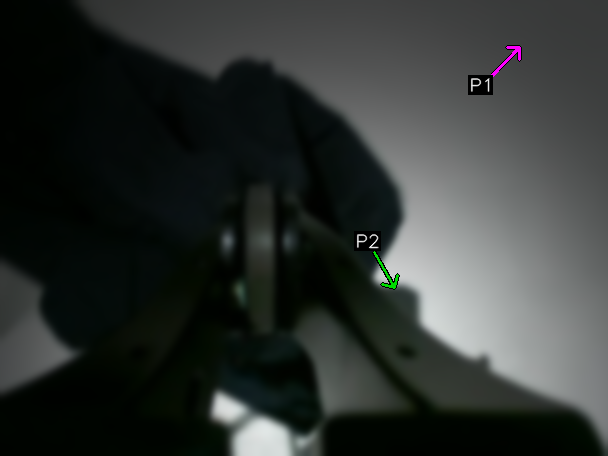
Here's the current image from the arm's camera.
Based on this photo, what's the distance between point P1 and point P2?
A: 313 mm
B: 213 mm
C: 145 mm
B
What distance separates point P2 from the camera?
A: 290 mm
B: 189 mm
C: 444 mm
A
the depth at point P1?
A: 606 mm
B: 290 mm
B
